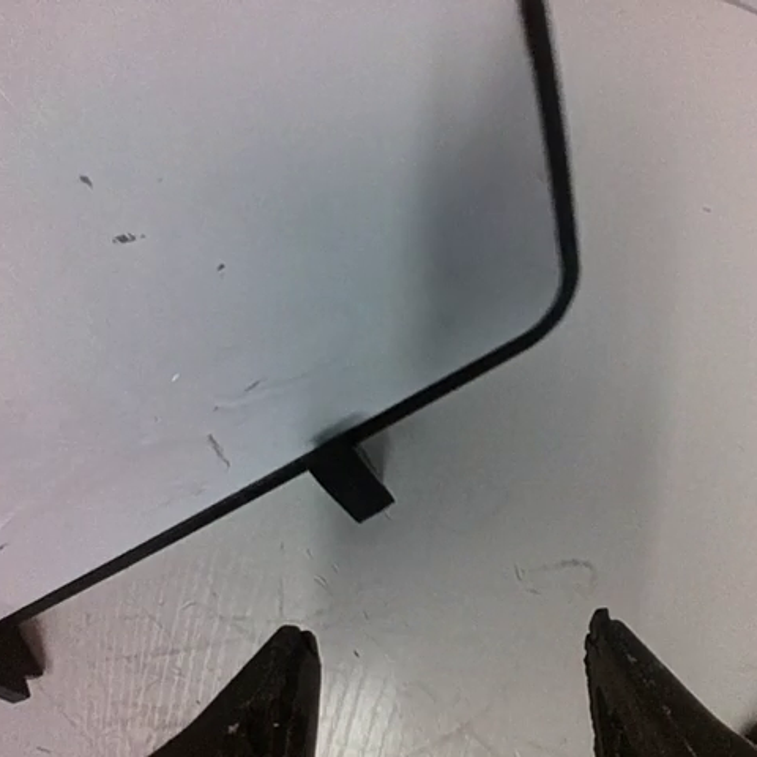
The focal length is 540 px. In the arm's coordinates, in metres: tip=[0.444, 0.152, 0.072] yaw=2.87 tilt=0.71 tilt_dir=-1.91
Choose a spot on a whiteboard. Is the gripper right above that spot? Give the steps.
Whiteboard: pixel (254, 227)
Spot straight below the gripper: (441, 596)
Gap right in the picture ≈ -0.070 m
Gap up in the picture ≈ 0.130 m
Picture right, in the arm's axes = (cos(yaw), sin(yaw)) = (cos(2.87), sin(2.87)) = (-0.963, 0.268)
Picture up, in the arm's axes = (-sin(yaw), cos(yaw)) = (-0.268, -0.963)
Move = gap right * picture right + gap up * picture up = -0.070 * (-0.963, 0.268) + 0.130 * (-0.268, -0.963) = (0.033, -0.144) m
Goal = tip + move = (0.444, 0.152) + (0.033, -0.144) = (0.477, 0.008) m
Distance to move = sqrt(0.033^2 + (-0.144)^2) = 0.148 m
Lined up (within 0.02 m)? 0.148 >= 0.02, so no
